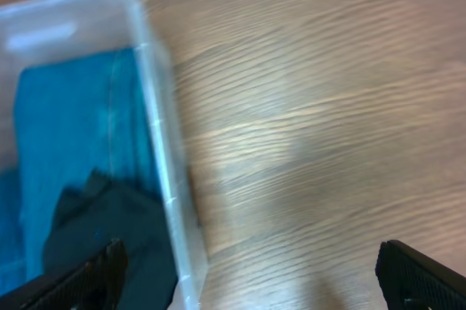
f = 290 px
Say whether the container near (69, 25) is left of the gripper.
Yes.
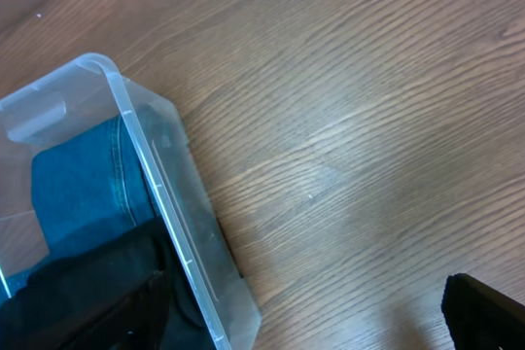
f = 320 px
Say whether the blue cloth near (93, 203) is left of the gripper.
Yes.
